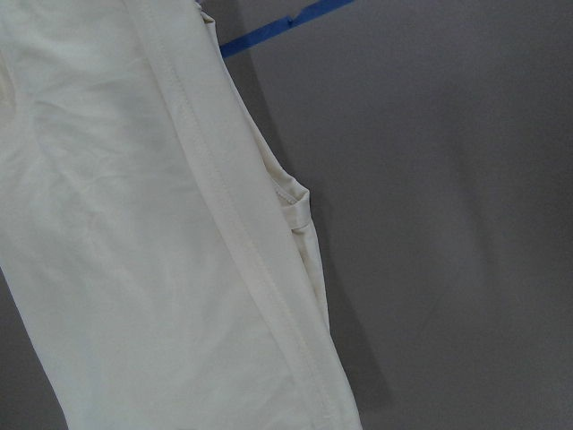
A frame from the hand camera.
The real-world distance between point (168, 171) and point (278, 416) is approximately 0.204 metres.
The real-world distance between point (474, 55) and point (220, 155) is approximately 0.185 metres.
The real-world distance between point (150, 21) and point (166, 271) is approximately 0.194 metres.
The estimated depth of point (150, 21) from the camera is 0.316 metres.
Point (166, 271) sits 0.330 metres from the camera.
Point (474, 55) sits 0.269 metres from the camera.
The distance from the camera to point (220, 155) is 0.307 metres.
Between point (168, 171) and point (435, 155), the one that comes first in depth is point (435, 155).
